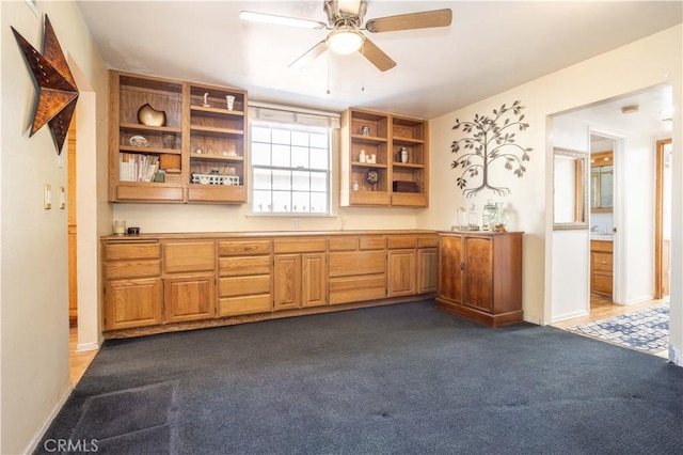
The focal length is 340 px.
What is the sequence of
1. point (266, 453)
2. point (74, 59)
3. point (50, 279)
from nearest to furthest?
point (266, 453), point (50, 279), point (74, 59)

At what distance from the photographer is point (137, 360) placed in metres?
2.65

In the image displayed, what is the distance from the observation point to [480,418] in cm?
186

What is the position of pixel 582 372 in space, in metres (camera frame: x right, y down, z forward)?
(1.75, 1.05, 2.45)

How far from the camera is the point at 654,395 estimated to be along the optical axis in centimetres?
210

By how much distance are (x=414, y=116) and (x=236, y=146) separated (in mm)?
2552

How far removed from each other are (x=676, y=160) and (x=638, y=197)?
2579mm

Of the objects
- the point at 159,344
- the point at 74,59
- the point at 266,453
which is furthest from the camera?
the point at 159,344

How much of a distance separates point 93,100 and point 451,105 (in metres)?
3.85

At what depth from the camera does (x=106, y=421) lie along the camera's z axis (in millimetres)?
1837

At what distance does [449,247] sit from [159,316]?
323cm

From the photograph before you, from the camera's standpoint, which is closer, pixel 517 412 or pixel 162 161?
pixel 517 412

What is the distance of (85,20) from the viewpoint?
8.23 feet

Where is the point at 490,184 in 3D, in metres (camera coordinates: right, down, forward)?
(1.81, -0.53, 4.10)

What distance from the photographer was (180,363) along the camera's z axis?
260 cm

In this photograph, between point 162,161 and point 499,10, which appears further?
point 162,161

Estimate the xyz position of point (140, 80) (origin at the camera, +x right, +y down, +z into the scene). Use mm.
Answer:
(-2069, -1509, 3465)

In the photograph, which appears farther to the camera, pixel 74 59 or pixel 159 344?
pixel 159 344

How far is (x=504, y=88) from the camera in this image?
3785mm

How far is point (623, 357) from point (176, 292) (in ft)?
13.0

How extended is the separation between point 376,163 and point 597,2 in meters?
2.76

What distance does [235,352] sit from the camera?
9.23 feet

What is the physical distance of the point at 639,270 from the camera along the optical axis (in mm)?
4602
